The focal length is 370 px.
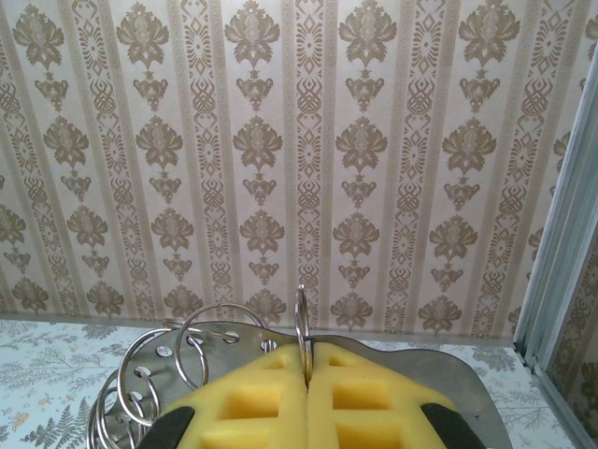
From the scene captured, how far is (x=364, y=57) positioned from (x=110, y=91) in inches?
13.49

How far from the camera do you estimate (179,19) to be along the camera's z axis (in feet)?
1.48

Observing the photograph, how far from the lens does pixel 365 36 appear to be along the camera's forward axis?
44.0cm

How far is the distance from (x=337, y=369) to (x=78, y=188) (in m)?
0.60

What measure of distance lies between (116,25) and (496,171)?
0.53m

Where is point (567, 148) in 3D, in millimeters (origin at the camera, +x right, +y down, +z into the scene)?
(346, -99, 469)

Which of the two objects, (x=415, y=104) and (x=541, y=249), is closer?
(x=415, y=104)

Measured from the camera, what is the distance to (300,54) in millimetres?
455

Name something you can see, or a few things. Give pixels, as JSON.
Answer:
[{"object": "upright metal ring", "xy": [301, 319]}, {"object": "shiny dish", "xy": [448, 375]}]

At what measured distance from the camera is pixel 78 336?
1.890 ft

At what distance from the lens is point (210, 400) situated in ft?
0.22

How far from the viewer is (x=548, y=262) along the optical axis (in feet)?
1.70

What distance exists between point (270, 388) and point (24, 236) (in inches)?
27.36

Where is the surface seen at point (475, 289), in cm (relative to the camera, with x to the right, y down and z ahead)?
(27.0, 10.1, 56.4)

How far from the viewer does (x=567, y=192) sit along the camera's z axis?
0.48m

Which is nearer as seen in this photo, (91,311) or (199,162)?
(199,162)

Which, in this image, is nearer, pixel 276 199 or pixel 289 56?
pixel 289 56

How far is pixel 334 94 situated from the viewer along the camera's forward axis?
18.50 inches
